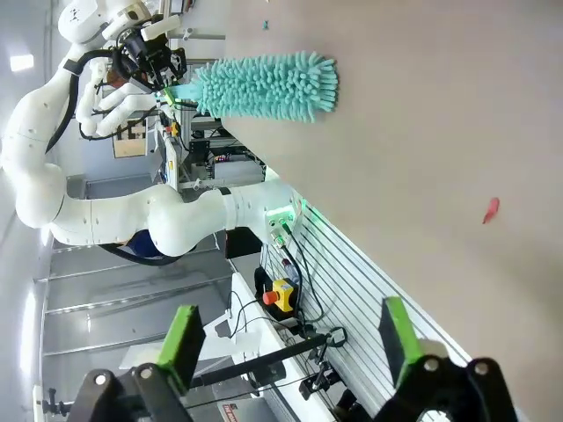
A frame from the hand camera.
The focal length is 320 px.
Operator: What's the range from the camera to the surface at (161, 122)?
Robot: Around 259 centimetres
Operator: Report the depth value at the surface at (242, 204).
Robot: Around 83 centimetres
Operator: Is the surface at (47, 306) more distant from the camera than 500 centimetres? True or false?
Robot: False
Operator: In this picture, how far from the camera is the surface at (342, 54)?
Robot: Around 41 centimetres
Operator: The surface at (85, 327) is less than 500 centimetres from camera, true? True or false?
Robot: True
